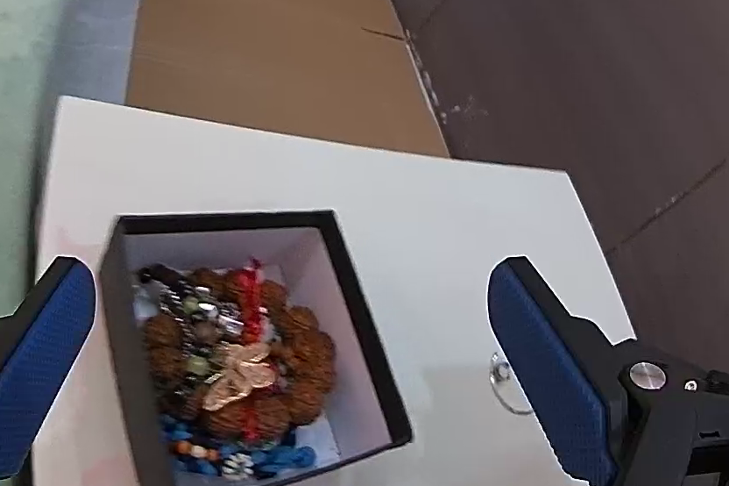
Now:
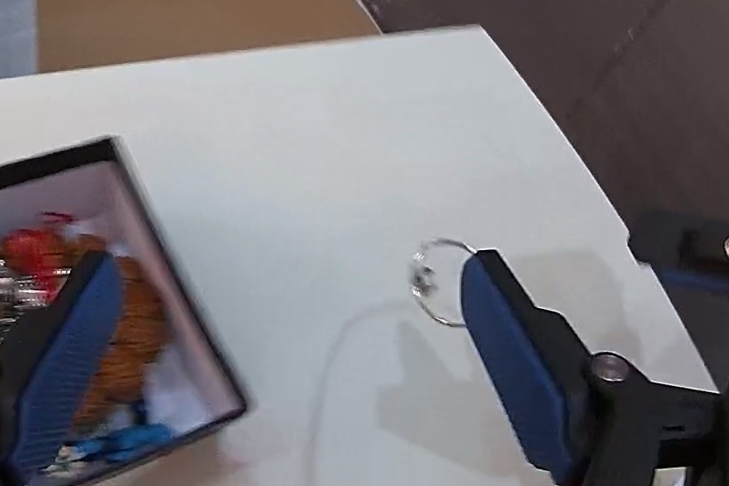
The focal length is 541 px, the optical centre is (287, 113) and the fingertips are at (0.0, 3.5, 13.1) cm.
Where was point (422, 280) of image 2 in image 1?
[499, 372]
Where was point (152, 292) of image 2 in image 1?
[327, 341]
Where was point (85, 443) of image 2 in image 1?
[255, 453]
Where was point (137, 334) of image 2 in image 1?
[317, 372]
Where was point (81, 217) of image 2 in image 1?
[263, 265]
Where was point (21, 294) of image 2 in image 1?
[222, 321]
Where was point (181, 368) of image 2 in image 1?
[333, 406]
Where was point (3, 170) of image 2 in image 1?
[237, 216]
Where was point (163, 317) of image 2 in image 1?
[333, 363]
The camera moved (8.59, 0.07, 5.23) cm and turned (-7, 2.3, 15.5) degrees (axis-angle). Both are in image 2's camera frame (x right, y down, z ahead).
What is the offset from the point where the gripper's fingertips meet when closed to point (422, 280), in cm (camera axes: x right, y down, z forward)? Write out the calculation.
Match in image 1: (499, 372)
Lens distortion: too large to triangulate
Depth: about 26.6 cm
Right of the camera: about 7.0 cm
Down from the camera: about 8.7 cm
Offset = (right, down, depth) - fingertips = (7.0, 8.7, 26.6) - (0.0, 3.5, 13.1) = (7.0, 5.2, 13.5) cm
Between the fingers? no
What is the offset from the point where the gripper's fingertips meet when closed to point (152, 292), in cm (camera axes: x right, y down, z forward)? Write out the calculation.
Match in image 1: (327, 341)
Lens distortion: too large to triangulate
Depth: about 19.9 cm
Right of the camera: about -5.3 cm
Down from the camera: about 7.0 cm
Offset = (right, down, depth) - fingertips = (-5.3, 7.0, 19.9) - (0.0, 3.5, 13.1) = (-5.3, 3.5, 6.8) cm
Between the fingers? no
